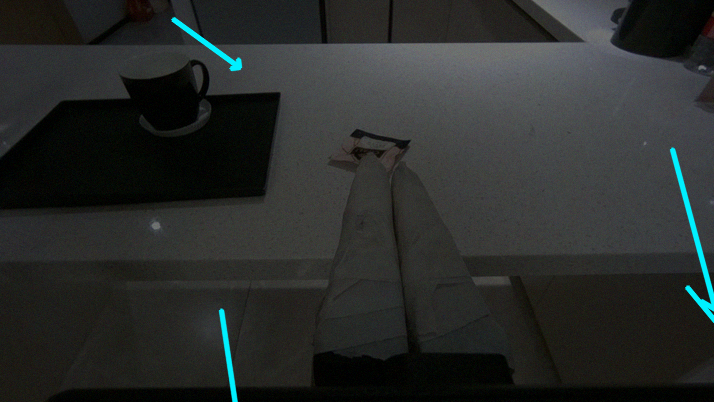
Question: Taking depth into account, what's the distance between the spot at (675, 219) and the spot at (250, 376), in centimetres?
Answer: Roughly 113 cm in a straight line.

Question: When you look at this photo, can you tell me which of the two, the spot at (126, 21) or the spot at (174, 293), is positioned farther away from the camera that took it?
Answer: It would be the spot at (126, 21).

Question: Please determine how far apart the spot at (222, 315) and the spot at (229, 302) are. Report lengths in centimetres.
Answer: approx 5 cm

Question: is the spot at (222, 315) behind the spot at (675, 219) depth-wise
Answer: yes

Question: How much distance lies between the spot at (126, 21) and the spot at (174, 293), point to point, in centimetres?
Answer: About 374 cm.

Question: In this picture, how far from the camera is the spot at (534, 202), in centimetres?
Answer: 43 cm from the camera.

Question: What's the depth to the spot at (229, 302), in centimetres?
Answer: Maybe 128 cm.

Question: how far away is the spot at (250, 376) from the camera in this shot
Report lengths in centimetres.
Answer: Roughly 112 cm from the viewpoint.

